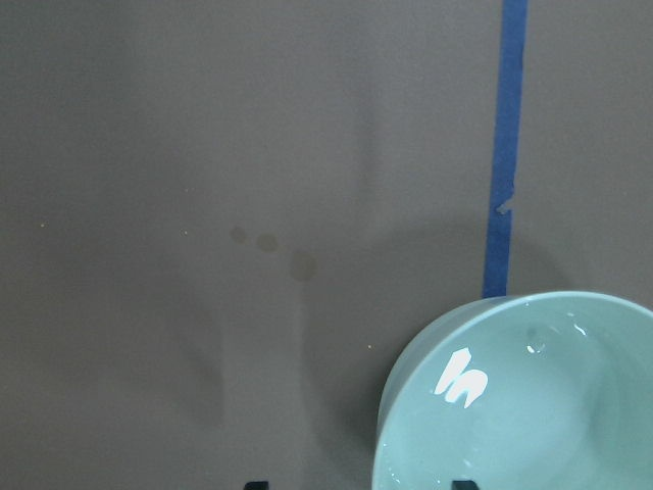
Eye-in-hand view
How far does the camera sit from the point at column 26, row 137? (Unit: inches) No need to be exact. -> approx. 7 inches
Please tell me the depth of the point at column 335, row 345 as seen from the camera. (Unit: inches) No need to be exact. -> approx. 7 inches
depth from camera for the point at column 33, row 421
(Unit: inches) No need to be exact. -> approx. 7 inches
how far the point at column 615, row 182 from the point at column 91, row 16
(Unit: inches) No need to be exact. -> approx. 8 inches
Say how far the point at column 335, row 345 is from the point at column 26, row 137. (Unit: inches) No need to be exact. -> approx. 5 inches
